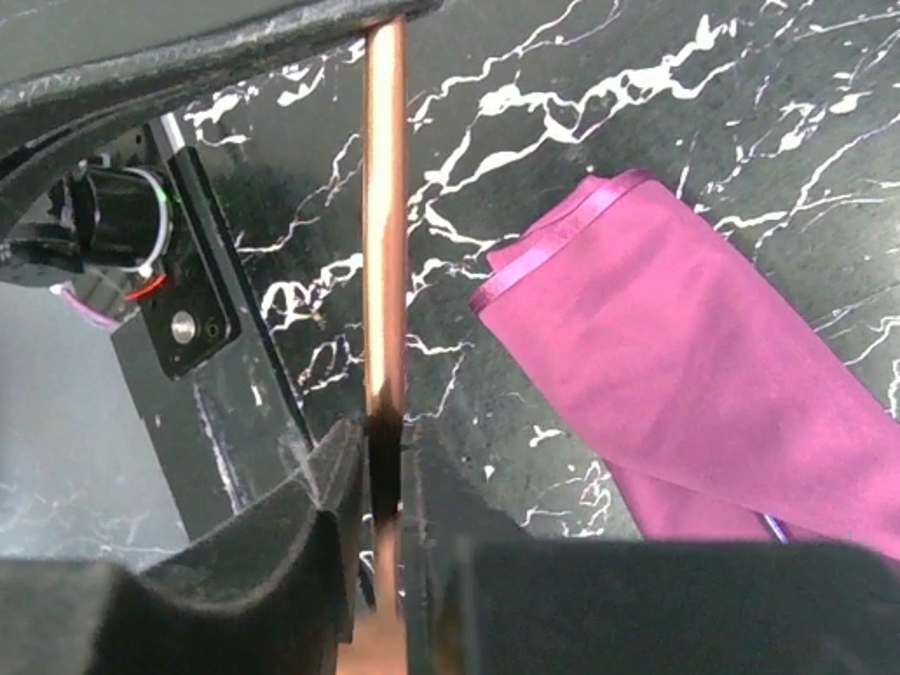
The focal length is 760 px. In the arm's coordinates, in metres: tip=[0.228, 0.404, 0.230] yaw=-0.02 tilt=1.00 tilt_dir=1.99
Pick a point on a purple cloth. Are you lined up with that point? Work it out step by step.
Purple cloth: pixel (682, 370)
Where the gripper would land if lowered straight down: (649, 381)
Error right in the image ≈ 0.013 m
Error up in the image ≈ 0.004 m
Image right, in the arm's axes = (cos(yaw), sin(yaw)) = (cos(-0.02), sin(-0.02)) = (1.000, -0.020)
Image up, in the arm's axes = (-sin(yaw), cos(yaw)) = (0.020, 1.000)
Move = error right × image right + error up × image up = 0.013 × (1.000, -0.020) + 0.004 × (0.020, 1.000) = (0.013, 0.004) m
Goal = tip + move = (0.228, 0.404) + (0.013, 0.004) = (0.241, 0.408) m
Distance to move = √(0.013² + 0.004²) = 0.014 m
Lined up (within 0.02 m)? 0.014 < 0.02, so yes
